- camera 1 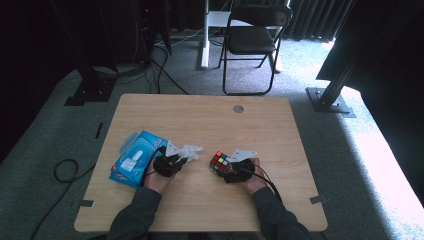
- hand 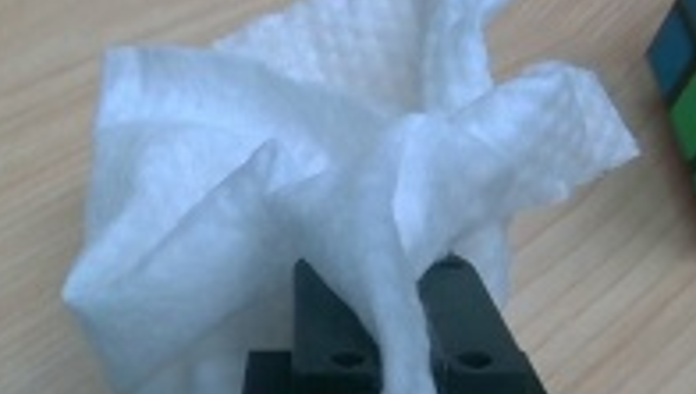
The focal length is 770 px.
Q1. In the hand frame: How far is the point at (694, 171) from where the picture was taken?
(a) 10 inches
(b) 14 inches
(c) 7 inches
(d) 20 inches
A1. (c)

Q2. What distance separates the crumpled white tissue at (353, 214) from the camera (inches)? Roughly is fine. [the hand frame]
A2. 4 inches

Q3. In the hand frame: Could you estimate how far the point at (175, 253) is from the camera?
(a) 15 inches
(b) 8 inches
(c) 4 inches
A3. (c)

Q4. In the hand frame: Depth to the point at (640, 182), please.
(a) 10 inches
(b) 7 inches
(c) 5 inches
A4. (b)

